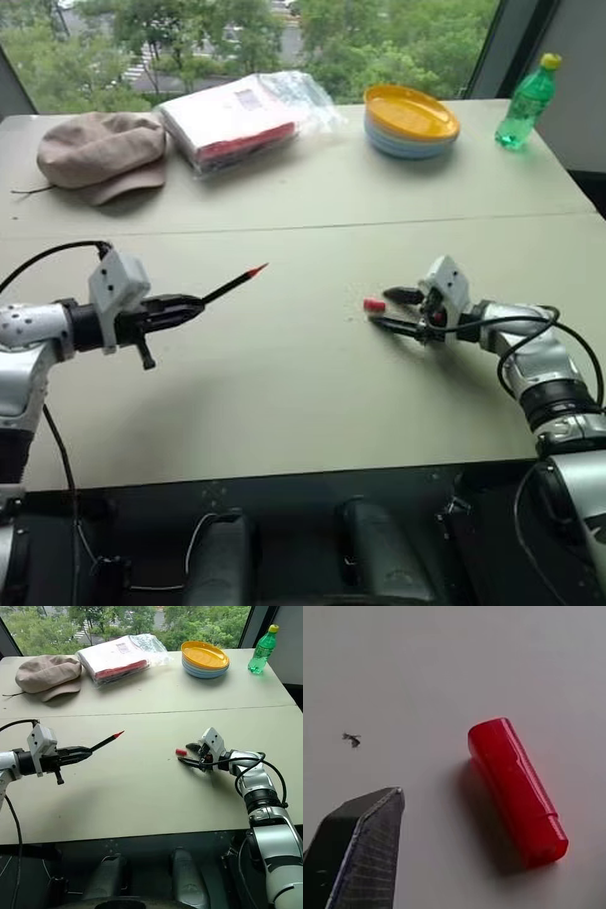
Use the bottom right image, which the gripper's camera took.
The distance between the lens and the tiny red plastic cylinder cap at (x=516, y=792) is 9.7 centimeters.
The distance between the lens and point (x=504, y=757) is 10.0 centimeters.
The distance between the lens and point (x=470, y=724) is 11.9 centimeters.
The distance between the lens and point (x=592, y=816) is 10.3 centimeters.
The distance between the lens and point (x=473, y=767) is 11.2 centimeters.
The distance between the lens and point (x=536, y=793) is 9.6 centimeters.
